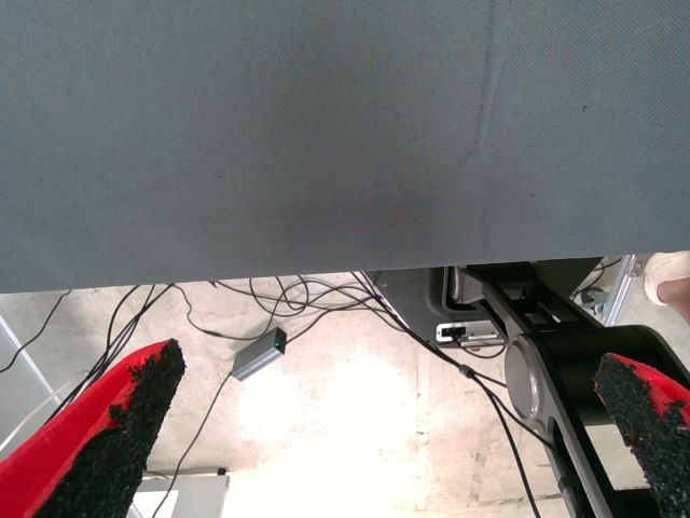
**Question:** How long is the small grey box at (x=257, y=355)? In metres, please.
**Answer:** Tip to tip, the small grey box at (x=257, y=355) measures about 0.24 m.

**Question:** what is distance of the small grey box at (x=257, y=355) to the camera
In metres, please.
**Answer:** Seen from the camera, the small grey box at (x=257, y=355) lies at a depth of 1.40 m.

